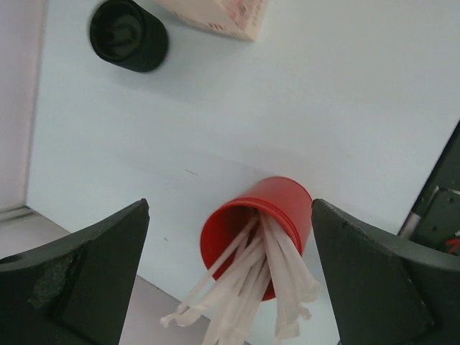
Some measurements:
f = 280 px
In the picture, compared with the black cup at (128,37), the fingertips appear lower.
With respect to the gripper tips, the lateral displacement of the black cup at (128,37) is 14.4 cm left.
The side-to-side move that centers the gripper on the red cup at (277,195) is 5.3 cm right.
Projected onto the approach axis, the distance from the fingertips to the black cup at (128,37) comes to 31.7 cm.
